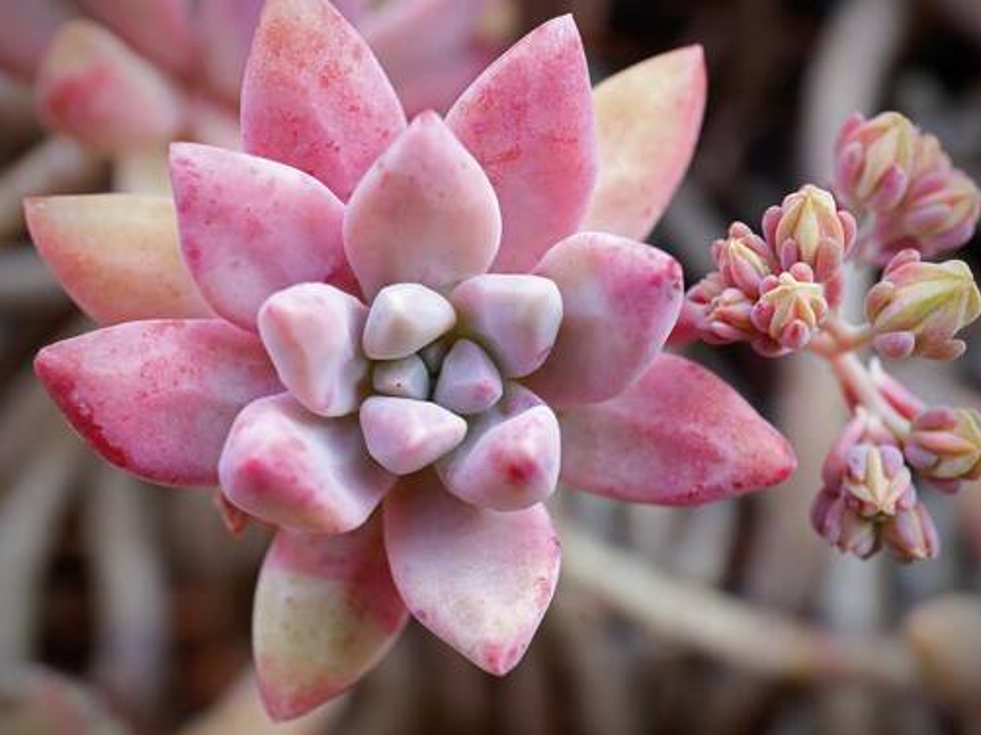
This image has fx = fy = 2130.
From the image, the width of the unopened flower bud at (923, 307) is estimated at 1 centimeter.
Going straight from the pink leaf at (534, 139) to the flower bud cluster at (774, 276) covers 3 centimeters.
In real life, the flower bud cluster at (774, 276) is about 2 centimeters long.
